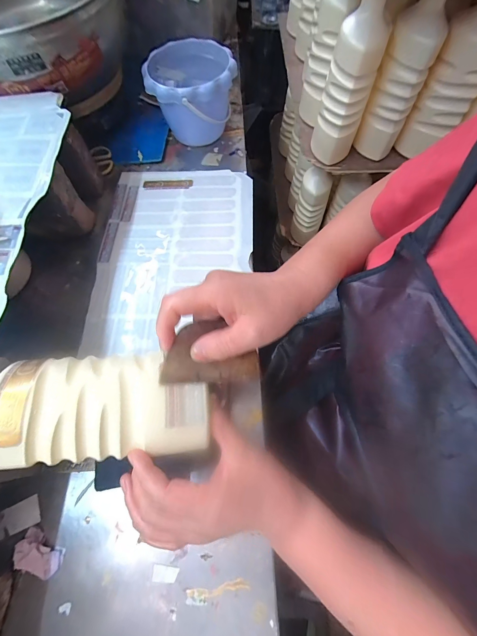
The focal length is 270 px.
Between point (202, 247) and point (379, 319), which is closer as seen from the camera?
point (379, 319)

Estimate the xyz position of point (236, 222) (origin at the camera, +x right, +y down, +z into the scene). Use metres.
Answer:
(-0.004, -0.166, 0.478)

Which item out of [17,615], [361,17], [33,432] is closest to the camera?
[33,432]

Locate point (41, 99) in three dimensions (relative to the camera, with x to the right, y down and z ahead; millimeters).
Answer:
(-293, -325, 408)

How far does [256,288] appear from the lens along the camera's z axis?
0.750 feet

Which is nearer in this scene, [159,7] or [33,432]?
[33,432]

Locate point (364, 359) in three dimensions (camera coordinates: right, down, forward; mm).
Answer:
(109, 35, 236)

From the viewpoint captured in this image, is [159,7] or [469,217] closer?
[469,217]

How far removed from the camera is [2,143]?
37.8cm

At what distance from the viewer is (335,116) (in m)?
0.447

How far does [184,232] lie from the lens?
1.545 feet

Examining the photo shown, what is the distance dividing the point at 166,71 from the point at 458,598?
778 millimetres

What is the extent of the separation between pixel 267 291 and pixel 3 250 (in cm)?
30.7

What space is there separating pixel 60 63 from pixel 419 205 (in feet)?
1.695

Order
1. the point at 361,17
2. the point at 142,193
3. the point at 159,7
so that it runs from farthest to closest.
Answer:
the point at 159,7 → the point at 142,193 → the point at 361,17

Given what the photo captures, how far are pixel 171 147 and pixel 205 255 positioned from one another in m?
0.289

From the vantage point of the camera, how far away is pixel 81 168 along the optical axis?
45.3cm

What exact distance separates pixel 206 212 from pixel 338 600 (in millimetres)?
514

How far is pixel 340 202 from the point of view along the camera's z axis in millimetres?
651

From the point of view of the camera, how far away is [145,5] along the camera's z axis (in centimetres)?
61.4

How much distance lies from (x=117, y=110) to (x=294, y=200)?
48.2 centimetres

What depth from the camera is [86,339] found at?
40.5 centimetres

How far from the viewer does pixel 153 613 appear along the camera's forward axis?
0.289 meters
